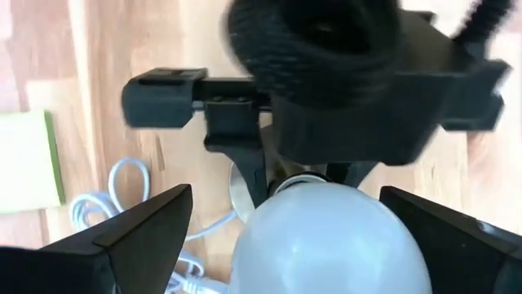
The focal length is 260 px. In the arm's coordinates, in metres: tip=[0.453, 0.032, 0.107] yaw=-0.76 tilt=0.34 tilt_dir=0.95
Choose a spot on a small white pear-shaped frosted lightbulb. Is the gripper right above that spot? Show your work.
Small white pear-shaped frosted lightbulb: pixel (325, 243)
Where the gripper would land: (288, 193)
Error right in the image ≈ 0.007 m
Error up in the image ≈ -0.004 m
Image right, in the arm's axes = (cos(yaw), sin(yaw)) = (cos(-0.76), sin(-0.76)) = (0.725, -0.689)
Image up, in the arm's axes = (-sin(yaw), cos(yaw)) = (0.689, 0.725)
Move = error right × image right + error up × image up = 0.007 × (0.725, -0.689) + (-0.004) × (0.689, 0.725) = (0.002, -0.008) m
Target = tip + move = (0.453, 0.032) + (0.002, -0.008) = (0.455, 0.024) m
Length of the move = √(0.002² + (-0.008)²) = 0.008 m
Lined up (within 0.02 m)? 0.008 < 0.02, so yes
